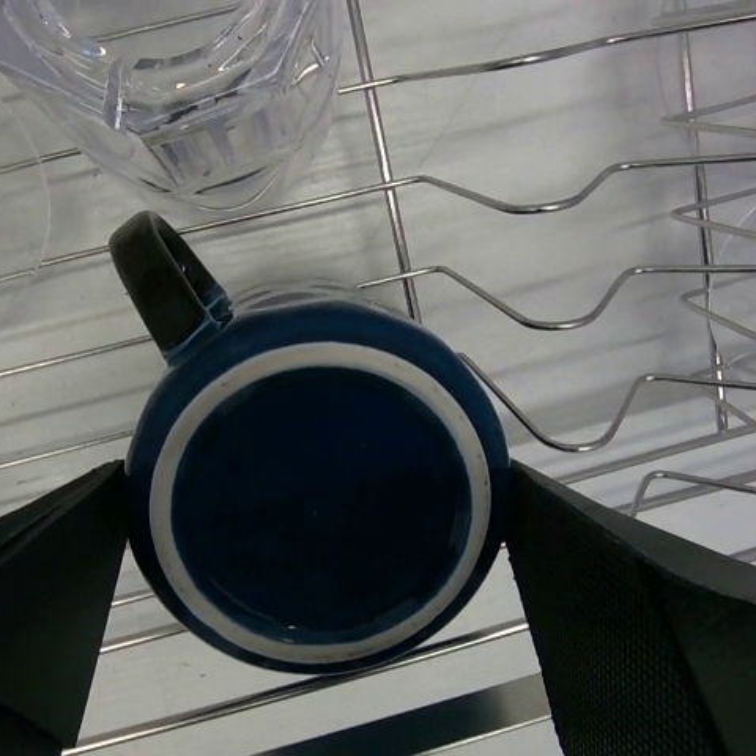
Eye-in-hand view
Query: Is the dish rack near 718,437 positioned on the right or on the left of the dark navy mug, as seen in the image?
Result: right
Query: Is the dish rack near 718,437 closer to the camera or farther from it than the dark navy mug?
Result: farther
